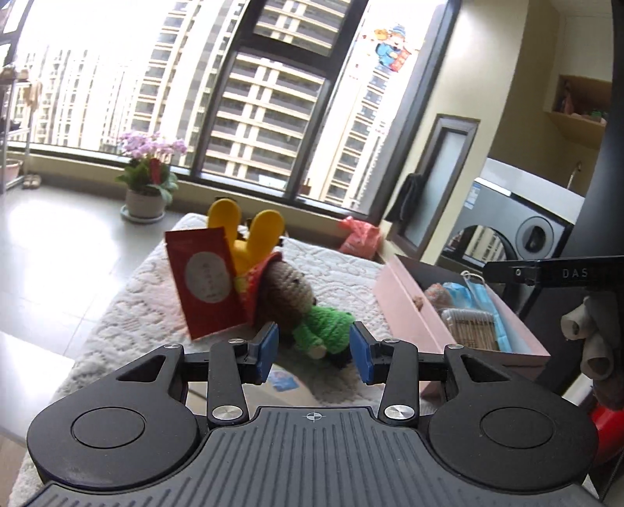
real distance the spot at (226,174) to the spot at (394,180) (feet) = 3.9
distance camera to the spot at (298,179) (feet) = 6.3
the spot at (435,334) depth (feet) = 0.9
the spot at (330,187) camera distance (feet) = 6.7
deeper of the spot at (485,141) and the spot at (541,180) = spot at (485,141)
